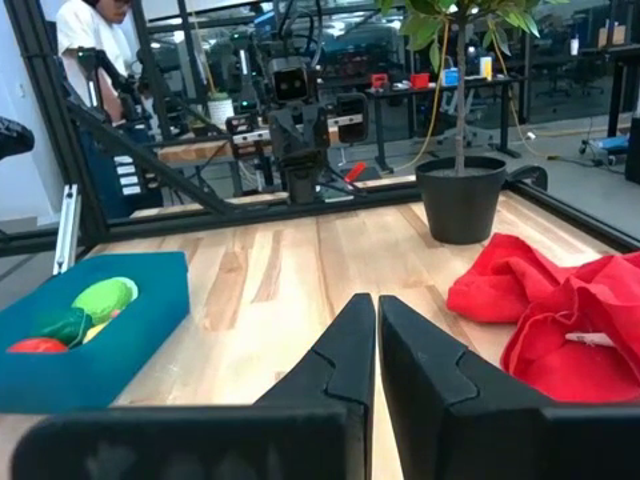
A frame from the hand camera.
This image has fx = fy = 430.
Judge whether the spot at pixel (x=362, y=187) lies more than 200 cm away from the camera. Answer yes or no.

No

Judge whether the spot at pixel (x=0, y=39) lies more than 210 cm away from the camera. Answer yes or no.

Yes

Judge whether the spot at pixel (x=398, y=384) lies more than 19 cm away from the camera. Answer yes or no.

No

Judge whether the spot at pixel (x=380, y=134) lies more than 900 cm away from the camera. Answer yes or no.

No

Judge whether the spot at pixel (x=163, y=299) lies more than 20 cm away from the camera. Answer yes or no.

Yes

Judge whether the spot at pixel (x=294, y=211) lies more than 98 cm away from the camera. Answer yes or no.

No

